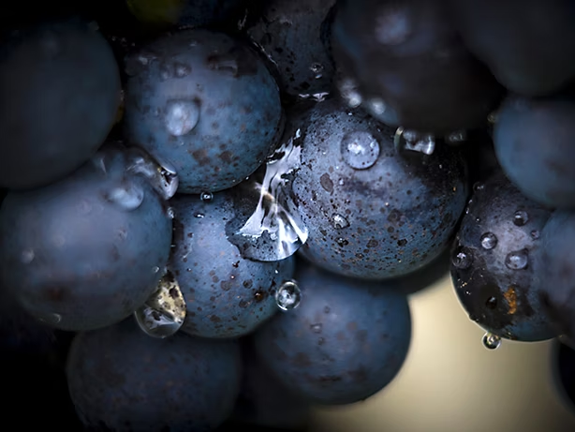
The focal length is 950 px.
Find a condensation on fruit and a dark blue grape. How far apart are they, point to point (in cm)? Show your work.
Condensation on fruit: at (273, 211), depth ≈ 7.3 cm
Dark blue grape: at (372, 195), depth ≈ 6.9 cm
Gap in the image plane ≈ 0.7 cm
Depth gap = 7.3 − 6.9 = 0.4 cm
Total distance = √(gap in the image plane² + depth gap²) = √(0.7² + 0.4²) = 0.8 cm
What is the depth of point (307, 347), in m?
0.078
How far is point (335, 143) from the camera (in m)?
0.069
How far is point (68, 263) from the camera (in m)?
0.065
